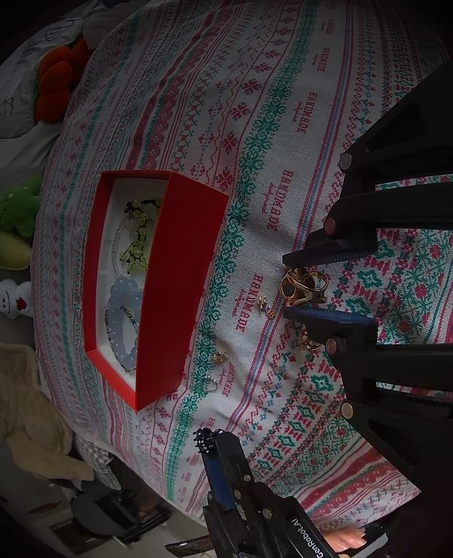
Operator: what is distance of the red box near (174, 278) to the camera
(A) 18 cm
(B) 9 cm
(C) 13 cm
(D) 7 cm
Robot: (C)
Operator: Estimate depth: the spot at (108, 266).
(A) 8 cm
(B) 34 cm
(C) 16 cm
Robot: (C)
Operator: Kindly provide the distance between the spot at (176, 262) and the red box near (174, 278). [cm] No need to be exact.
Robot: 1 cm.
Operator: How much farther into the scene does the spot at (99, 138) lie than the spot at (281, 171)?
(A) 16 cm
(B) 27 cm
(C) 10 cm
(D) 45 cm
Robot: (C)
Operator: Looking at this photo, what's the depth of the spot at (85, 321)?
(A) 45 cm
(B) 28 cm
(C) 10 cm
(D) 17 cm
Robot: (D)
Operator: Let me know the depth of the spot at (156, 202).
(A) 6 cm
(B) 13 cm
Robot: (B)
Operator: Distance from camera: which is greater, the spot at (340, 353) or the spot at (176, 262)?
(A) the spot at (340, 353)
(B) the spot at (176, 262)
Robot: (B)
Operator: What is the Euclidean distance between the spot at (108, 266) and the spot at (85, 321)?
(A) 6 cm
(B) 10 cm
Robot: (A)
